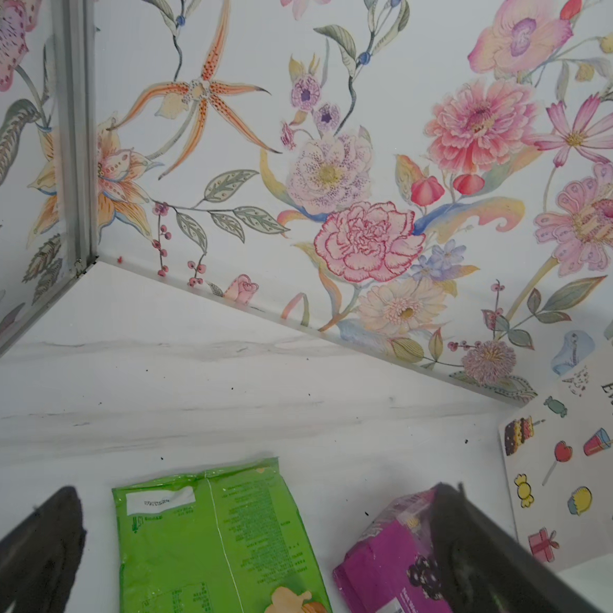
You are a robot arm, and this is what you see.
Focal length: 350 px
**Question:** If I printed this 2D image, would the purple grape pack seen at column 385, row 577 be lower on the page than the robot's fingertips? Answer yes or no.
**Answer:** yes

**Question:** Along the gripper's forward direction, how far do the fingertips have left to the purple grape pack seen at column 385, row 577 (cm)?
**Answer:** roughly 10 centimeters

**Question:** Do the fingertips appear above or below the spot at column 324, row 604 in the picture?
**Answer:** above

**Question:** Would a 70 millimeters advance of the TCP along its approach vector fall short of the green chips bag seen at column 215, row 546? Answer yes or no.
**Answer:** yes

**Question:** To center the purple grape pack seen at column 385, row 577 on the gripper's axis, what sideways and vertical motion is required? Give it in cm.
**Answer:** right 11 centimeters, then down 23 centimeters

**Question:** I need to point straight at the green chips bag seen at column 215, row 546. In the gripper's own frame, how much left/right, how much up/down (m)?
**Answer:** left 0.04 meters, then down 0.23 meters

